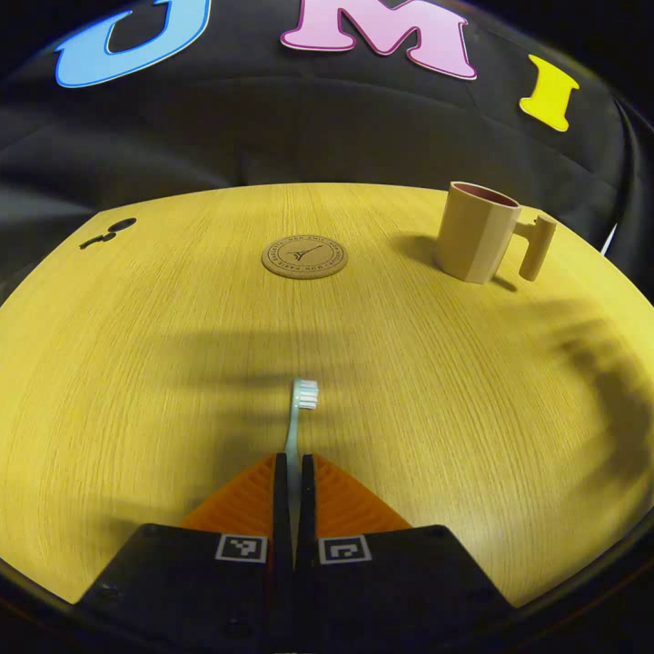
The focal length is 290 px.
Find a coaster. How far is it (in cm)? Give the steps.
Position in the image: (305, 256)
Endpoints: (262, 257), (347, 257)
Size in the image = 347 − 262 = 85 px
Actual size ≈ 9.3 cm
Distance = focal length × actual size / size in the image = 290 × 9.3 / 85 = 31.7 cm
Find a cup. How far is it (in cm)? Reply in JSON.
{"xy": [478, 245], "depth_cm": 22.9}
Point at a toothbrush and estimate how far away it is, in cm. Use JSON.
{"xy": [299, 394], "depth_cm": 17.8}
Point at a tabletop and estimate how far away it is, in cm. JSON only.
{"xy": [126, 364], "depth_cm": 20.3}
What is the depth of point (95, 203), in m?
0.440
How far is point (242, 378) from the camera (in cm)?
19.6
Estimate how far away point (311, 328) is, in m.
0.230
